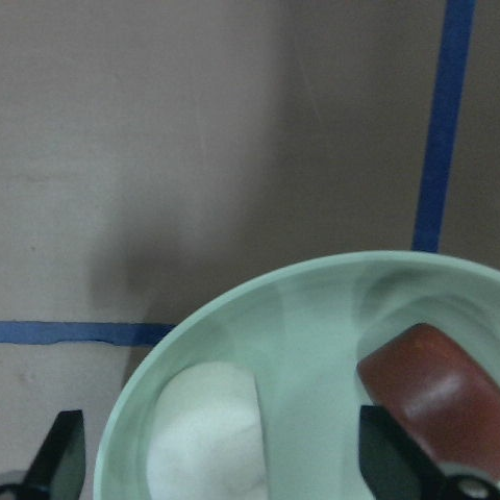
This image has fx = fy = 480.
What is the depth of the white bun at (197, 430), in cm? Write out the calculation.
Actual size ≈ 3.7 cm
Endpoints: (150, 430), (261, 430)
Size in pixels = 261 − 150 = 111 px
Distance = focal length × actual size ÷ size in pixels = 480 × 3.7 ÷ 111 = 16.0 cm
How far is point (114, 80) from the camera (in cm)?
16.8
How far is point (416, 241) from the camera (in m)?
0.181
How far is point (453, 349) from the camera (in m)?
0.164
